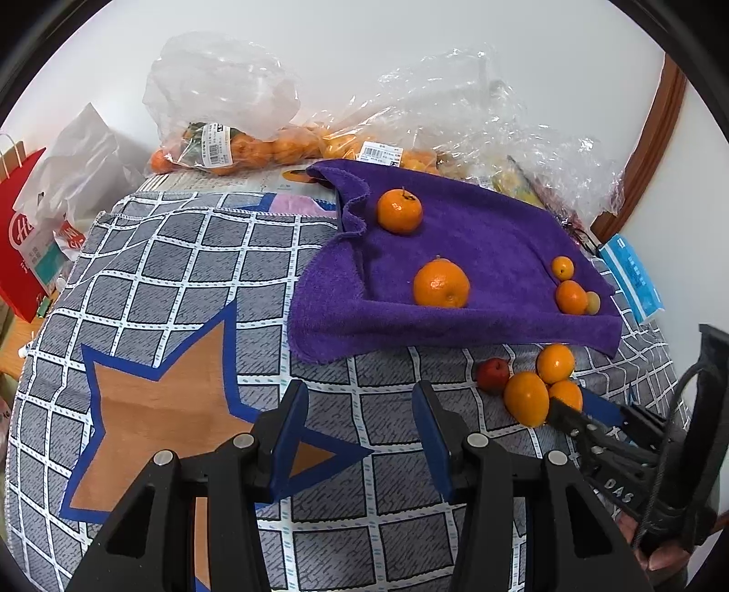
The estimated depth of the surface at (403, 177) from the camera is 0.29 metres.
The distance between the lens and the surface at (198, 236) is 0.20 metres.
The depth of the surface at (480, 206) is 0.32 metres.
As the crow flies, the surface at (145, 336) to the surface at (480, 206) is 0.38 metres.
From where the picture was taken, the surface at (280, 141) is about 0.30 metres away.
The camera sees the surface at (188, 203) at a depth of 0.22 metres.
The estimated depth of the surface at (145, 336) from the camera is 0.15 metres.
The scene depth at the surface at (337, 529) is 0.11 metres.
